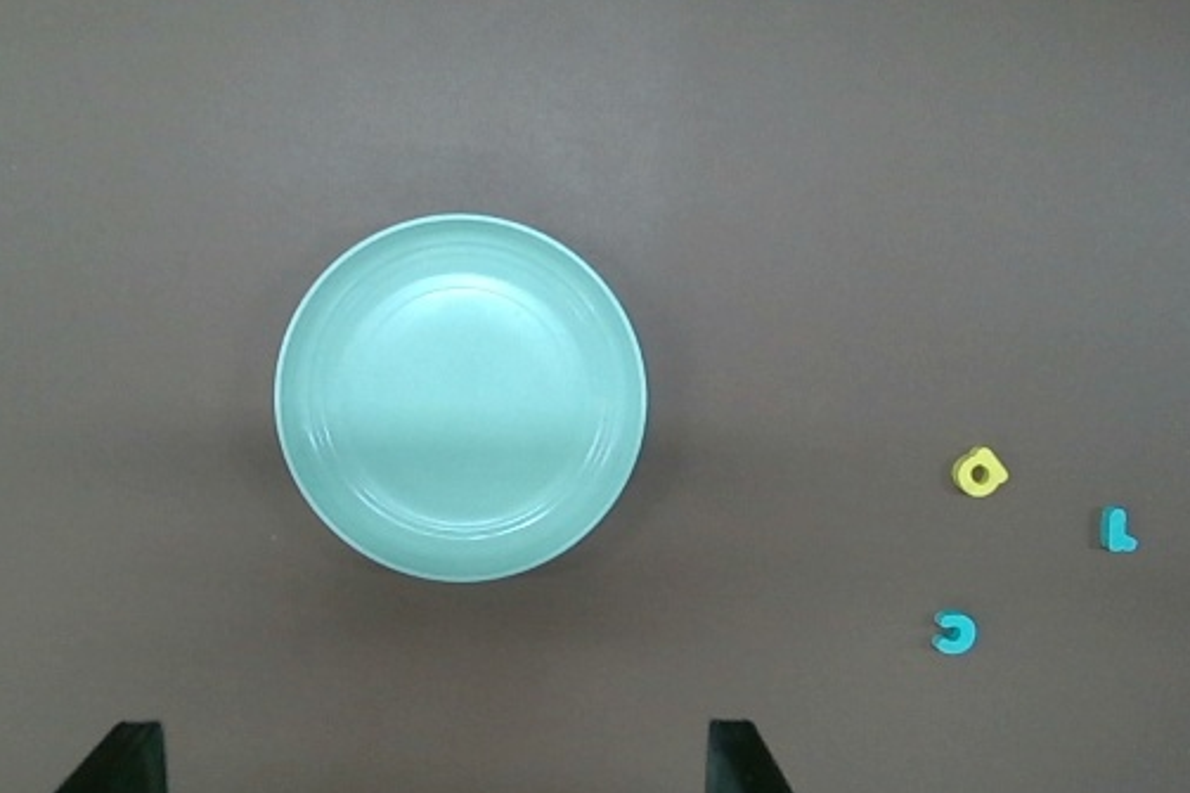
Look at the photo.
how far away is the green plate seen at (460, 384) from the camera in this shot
Close to 50.7 cm.
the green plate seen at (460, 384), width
19.7 cm
